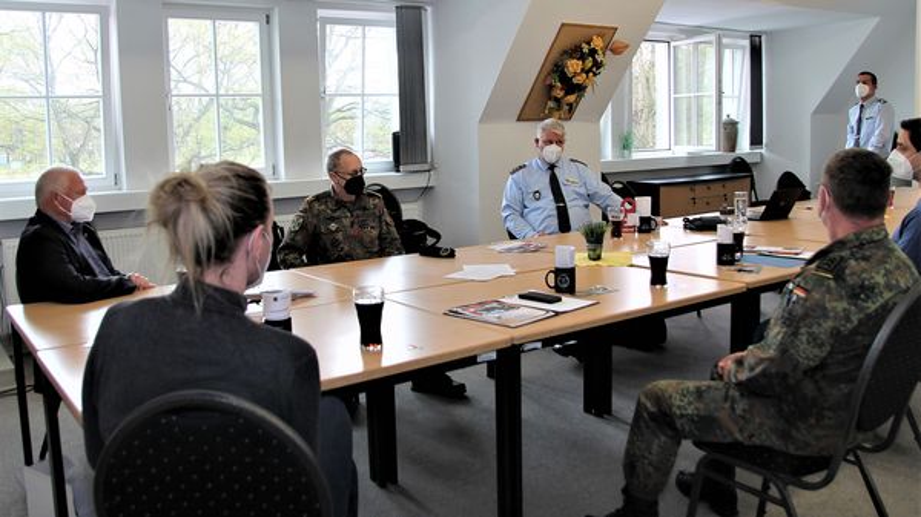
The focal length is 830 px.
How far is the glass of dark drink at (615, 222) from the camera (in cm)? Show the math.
Opposite edges: (614, 206), (616, 238)
Physical size ≈ 15.8 cm
Size in the image = √((616 - 614)² + (238 - 206)²) = 32 px
Depth = focal length × physical size / size in the image = 830 × 15.8 / 32 = 409.8 cm
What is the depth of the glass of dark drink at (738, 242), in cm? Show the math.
Opposite edges: (738, 217), (738, 262)
Physical size ≈ 17.8 cm
Size in the image = 262 - 217 = 45 px
Depth = focal length × physical size / size in the image = 830 × 17.8 / 45 = 328.3 cm
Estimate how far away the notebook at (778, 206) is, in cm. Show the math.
Opposite edges: (749, 207), (797, 202)
Physical size ≈ 27.1 cm
Size in the image = √((797 - 749)² + (207 - 202)²) = 48 px
Depth = focal length × physical size / size in the image = 830 × 27.1 / 48 = 468.6 cm
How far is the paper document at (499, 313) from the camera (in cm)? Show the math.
Opposite edges: (444, 311), (555, 313)
Physical size ≈ 32.8 cm
Size in the image = √((555 - 444)² + (313 - 311)²) = 111 px
Depth = focal length × physical size / size in the image = 830 × 32.8 / 111 = 245.3 cm
